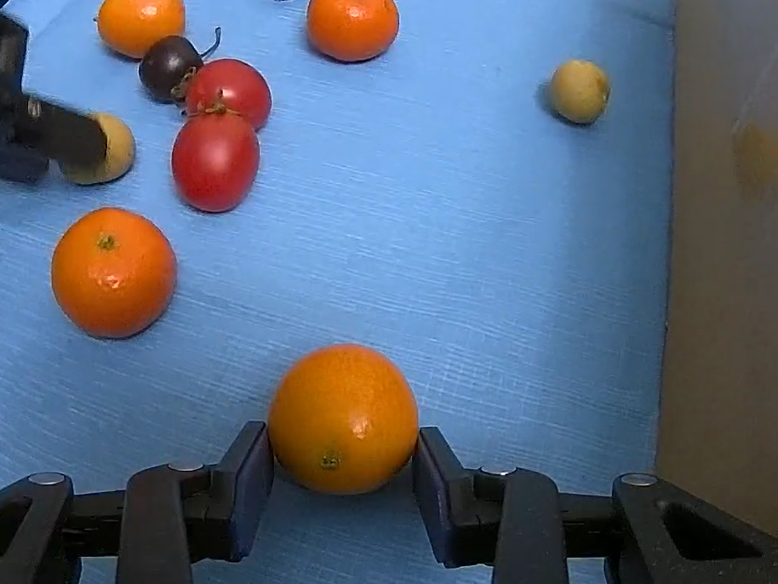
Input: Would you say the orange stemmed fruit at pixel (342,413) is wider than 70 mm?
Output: no
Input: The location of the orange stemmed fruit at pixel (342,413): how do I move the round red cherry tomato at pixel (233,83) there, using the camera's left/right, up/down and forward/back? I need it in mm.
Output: 40 mm right, then 100 mm down, then 97 mm back
